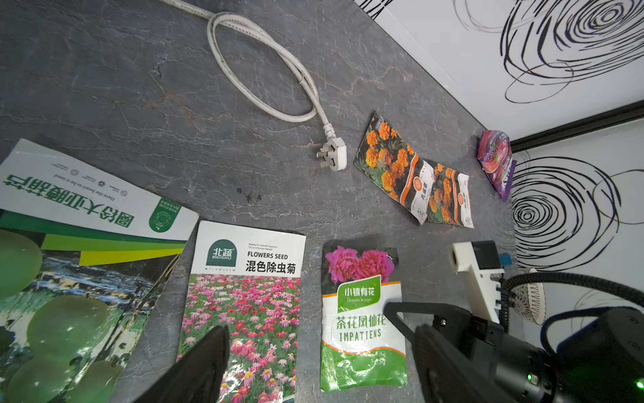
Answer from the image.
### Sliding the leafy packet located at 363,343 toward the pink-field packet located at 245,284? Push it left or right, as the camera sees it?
left

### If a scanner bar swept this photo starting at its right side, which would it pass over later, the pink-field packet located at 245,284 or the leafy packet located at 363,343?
the pink-field packet

